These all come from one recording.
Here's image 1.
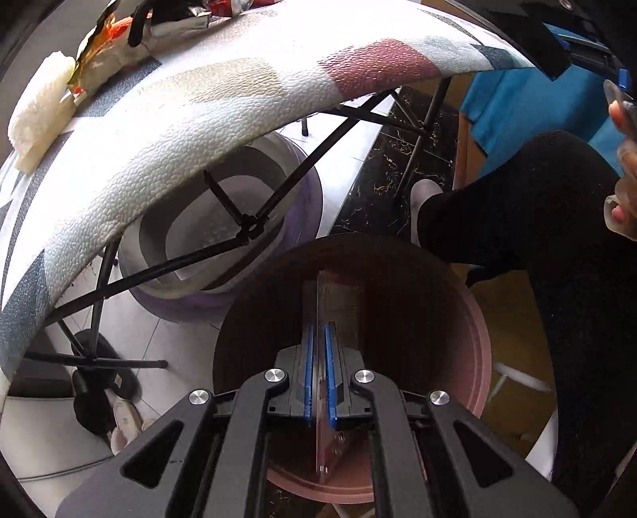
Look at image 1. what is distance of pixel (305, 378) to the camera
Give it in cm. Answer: 8.8
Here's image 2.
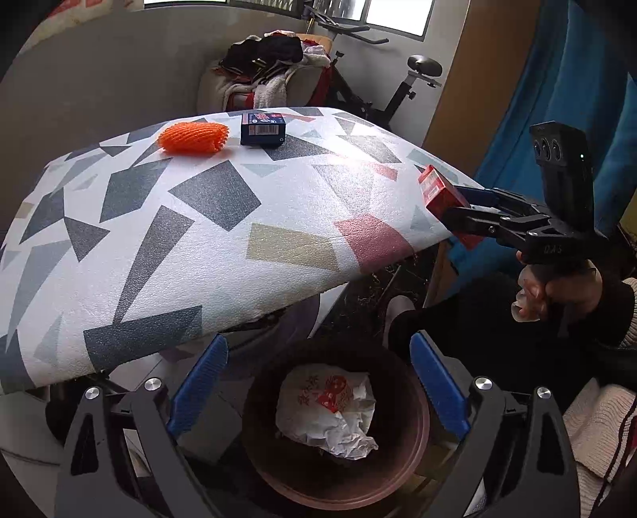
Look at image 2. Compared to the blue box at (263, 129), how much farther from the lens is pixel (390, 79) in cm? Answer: 87.3
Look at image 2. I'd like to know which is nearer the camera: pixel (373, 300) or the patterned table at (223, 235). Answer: patterned table at (223, 235)
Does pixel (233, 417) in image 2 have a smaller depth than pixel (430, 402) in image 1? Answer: nope
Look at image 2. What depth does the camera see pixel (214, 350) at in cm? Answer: 10.5
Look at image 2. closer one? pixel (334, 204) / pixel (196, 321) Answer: pixel (196, 321)
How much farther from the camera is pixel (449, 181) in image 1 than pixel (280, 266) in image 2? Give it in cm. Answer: 47.9
